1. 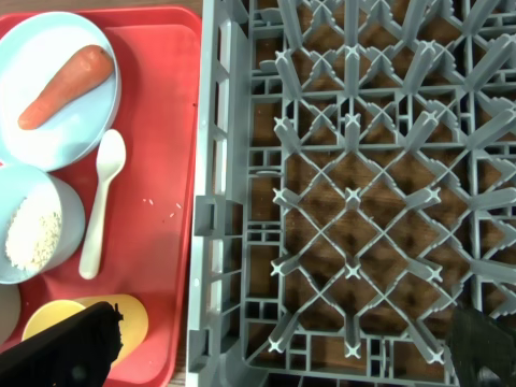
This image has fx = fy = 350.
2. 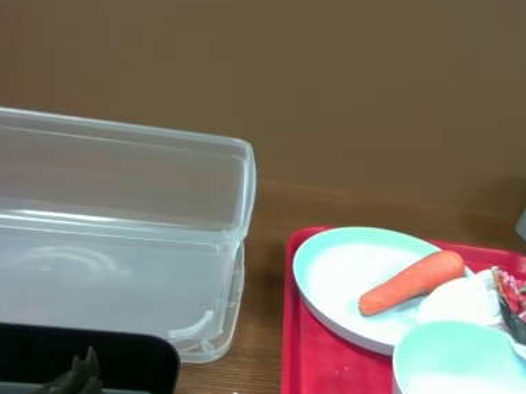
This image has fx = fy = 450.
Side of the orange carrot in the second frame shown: right.
